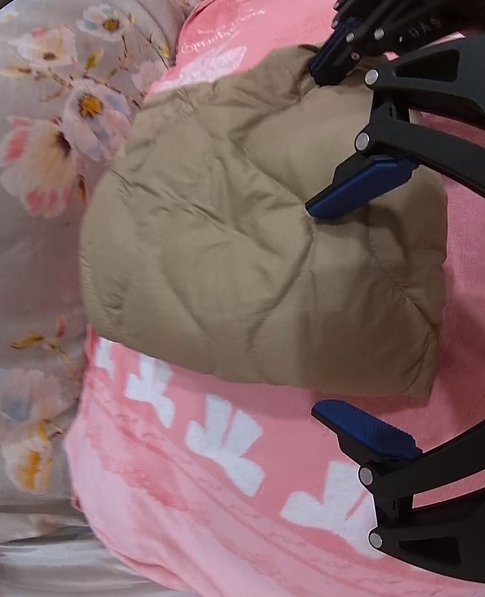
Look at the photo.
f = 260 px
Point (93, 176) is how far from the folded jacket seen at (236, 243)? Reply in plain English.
Roughly 0.441 m.
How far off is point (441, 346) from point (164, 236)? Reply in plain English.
I'd say 0.199 m.
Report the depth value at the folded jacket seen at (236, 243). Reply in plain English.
Looks like 0.133 m.
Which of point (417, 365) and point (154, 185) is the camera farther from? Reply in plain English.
Point (154, 185) is further.
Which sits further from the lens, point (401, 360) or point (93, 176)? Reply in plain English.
Point (93, 176) is further.
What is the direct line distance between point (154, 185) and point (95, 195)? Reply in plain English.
~0.098 m
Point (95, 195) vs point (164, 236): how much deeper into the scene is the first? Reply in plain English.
It's 0.057 m farther away.
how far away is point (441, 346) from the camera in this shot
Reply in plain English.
0.134 m.
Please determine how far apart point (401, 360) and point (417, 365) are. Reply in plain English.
Around 0.014 m.
